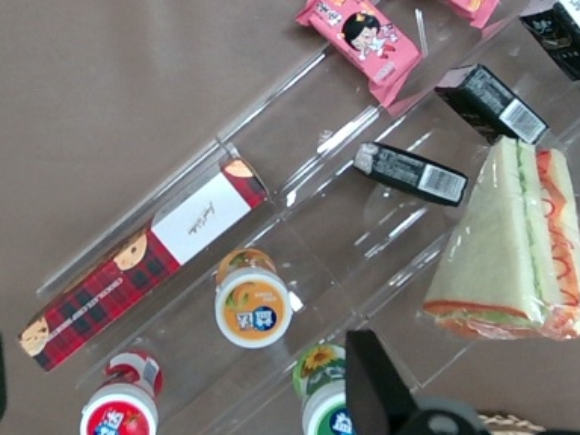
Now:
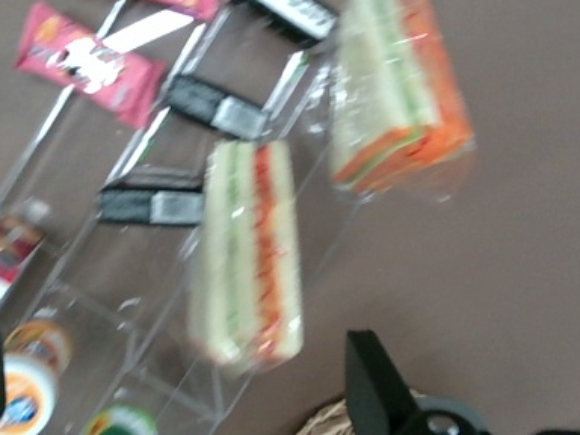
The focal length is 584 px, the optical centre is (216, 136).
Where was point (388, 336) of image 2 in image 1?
[534, 371]
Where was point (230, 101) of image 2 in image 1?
[516, 104]
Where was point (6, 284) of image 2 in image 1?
[249, 207]
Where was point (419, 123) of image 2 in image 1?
out of view
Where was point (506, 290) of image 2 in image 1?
out of view
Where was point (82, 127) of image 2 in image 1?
[316, 91]
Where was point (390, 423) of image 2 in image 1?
on the gripper
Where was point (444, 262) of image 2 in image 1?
out of view
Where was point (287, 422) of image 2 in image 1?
hidden
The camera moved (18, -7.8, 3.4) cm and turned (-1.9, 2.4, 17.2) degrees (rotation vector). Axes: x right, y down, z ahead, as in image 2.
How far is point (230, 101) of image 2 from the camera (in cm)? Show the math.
Match in image 1: (516, 104)
Lens distortion: small
With the camera's turn undone = (516, 104) rotated by (1.9, -2.4, -17.2) degrees = (462, 3)
Shift in x = 462 - 230 = 232 px
Pixels from centre = 462 - 216 = 246 px
Depth = (focal length × move right - pixels from centre × move ahead) / shift = (584 × 18 - 246 × 3.4) / 232 = (10512 - 836.4) / 232 = 9675.6 / 232 = 41.7 cm
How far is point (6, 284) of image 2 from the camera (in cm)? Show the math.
Match in image 1: (249, 207)
Lens distortion: small
With the camera's turn undone = (249, 207) rotated by (1.9, -2.4, -17.2) degrees = (241, 178)
Shift in x = 241 - 6 = 235 px
Pixels from centre = 241 - 216 = 25 px
Depth = (focal length × move right - pixels from centre × move ahead) / shift = (584 × 18 - 25 × 3.4) / 235 = (10512 - 85) / 235 = 10427 / 235 = 44.4 cm
